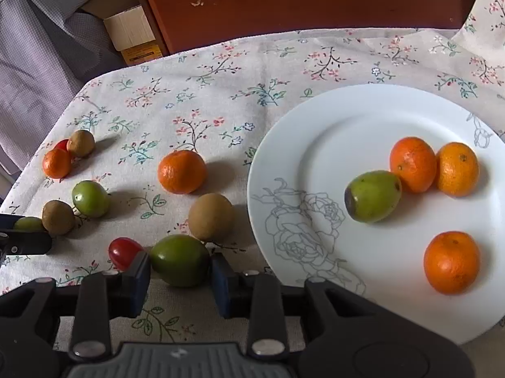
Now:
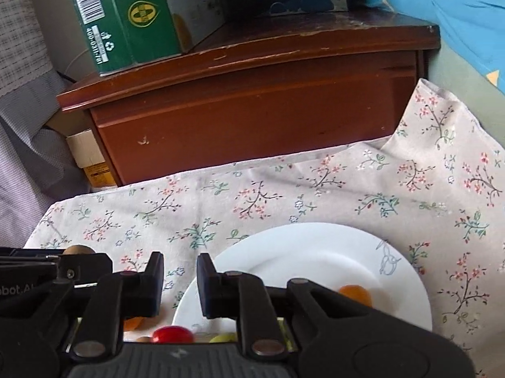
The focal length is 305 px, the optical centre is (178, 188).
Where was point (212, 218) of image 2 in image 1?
[280, 79]
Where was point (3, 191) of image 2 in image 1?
[32, 80]
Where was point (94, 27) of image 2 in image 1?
out of view
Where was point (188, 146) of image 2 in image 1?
[248, 8]
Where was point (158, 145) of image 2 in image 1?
[214, 7]
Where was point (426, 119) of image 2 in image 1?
[496, 16]
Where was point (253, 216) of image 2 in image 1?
[327, 78]
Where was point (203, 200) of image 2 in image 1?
[267, 62]
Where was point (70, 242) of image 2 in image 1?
[109, 113]
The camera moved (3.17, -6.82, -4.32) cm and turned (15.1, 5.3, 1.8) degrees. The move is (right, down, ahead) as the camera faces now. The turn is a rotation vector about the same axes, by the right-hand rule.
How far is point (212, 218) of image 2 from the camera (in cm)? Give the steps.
In image 1: (280, 79)
Lens distortion: too large to triangulate
Estimated depth: about 34.2 cm
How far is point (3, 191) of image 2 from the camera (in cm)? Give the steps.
In image 1: (32, 80)
Lens distortion: too large to triangulate
Estimated depth: about 55.9 cm
